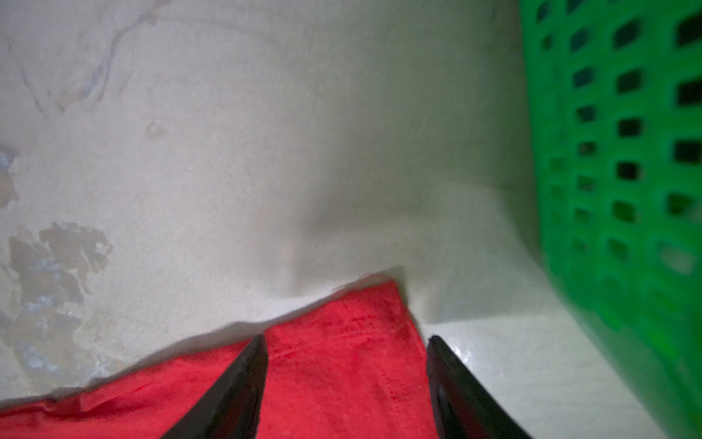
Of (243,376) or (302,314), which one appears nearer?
(243,376)

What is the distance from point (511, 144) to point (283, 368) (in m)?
0.13

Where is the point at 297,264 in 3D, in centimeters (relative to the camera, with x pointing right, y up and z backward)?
(-2.2, -2.0, -11.0)

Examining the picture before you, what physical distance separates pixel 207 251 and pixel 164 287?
1.19 inches

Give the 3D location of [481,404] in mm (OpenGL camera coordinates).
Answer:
(35, -46, -64)

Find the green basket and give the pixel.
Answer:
[626, 152]

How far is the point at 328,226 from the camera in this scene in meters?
0.10

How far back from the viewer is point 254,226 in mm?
109

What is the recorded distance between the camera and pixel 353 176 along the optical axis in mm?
100

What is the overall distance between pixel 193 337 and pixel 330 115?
121 millimetres

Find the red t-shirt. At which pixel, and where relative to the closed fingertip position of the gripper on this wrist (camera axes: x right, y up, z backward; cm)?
[342,361], offset (-0.1, -1.2, -2.0)

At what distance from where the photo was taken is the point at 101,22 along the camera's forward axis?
100 mm

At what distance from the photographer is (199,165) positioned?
0.11 m

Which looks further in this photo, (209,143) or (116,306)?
(116,306)

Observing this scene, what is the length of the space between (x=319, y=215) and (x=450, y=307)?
0.221ft

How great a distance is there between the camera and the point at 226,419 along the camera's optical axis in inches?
2.54

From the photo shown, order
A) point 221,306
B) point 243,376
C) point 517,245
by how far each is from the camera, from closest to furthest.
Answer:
point 243,376
point 517,245
point 221,306

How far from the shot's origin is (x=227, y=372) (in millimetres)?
75

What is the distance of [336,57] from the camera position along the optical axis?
0.305 feet
